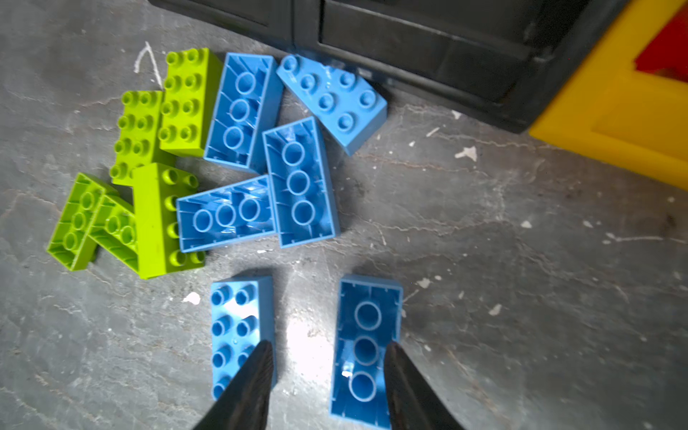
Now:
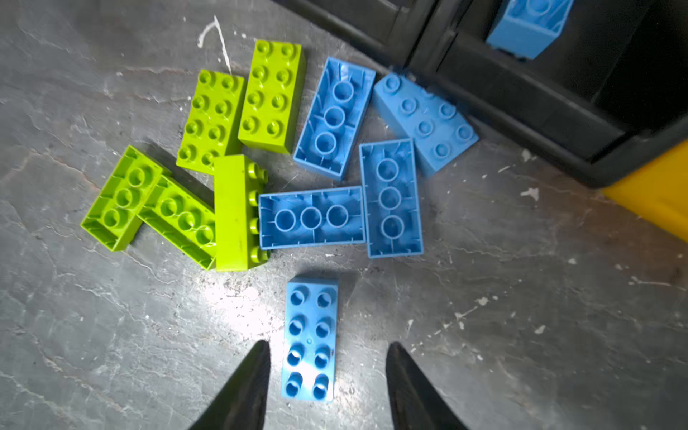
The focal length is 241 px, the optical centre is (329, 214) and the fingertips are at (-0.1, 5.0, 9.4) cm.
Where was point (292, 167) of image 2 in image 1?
[221, 169]
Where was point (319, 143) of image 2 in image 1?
[230, 139]
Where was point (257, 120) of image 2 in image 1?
[173, 128]
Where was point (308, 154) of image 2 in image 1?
[227, 152]
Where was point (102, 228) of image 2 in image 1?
[65, 251]
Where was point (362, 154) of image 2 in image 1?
[266, 142]
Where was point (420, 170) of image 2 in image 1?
[339, 149]
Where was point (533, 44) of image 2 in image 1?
out of view
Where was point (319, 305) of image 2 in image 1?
[237, 303]
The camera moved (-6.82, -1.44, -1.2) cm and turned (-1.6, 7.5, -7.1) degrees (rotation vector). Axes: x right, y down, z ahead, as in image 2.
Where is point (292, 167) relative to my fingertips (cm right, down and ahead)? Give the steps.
Same point in image 1: (221, 169)
Lens distortion: small
With the camera's turn undone = (221, 169) rotated by (1.6, -7.5, 7.1) degrees = (187, 142)
Parallax in x = 187 − 292 = -105 px
Pixels from centre = 187 − 329 = -142 px
Depth = (focal length × move right − pixels from centre × move ahead) / parallax = (241 × (-6.82) − (-142) × (-1.2)) / (-105) = (-1643.62 − 170.4) / (-105) = -1814.02 / (-105) = 17.3 cm
Right of the camera ≈ -2.6 cm
Down from the camera ≈ -3.2 cm
From the fingertips = (right, down, depth) − fingertips = (-2.6, -3.2, 17.3) − (-0.1, 5.0, 9.4) = (-2.5, -8.2, 7.9) cm
Between the fingers? no
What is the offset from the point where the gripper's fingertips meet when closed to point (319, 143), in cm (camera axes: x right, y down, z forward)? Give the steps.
Same point in image 1: (230, 139)
Lens distortion: small
With the camera's turn undone = (230, 139) rotated by (1.6, -7.5, 7.1) degrees = (201, 112)
Parallax in x = 201 − 319 = -118 px
Pixels from centre = 201 − 329 = -128 px
Depth = (focal length × move right − pixels from centre × move ahead) / parallax = (241 × (-6.82) − (-128) × (-1.2)) / (-118) = (-1643.62 − 153.6) / (-118) = -1797.22 / (-118) = 15.2 cm
Right of the camera ≈ -0.6 cm
Down from the camera ≈ -4.2 cm
From the fingertips = (right, down, depth) − fingertips = (-0.6, -4.2, 15.2) − (-0.1, 5.0, 9.4) = (-0.5, -9.2, 5.8) cm
Between the fingers? no
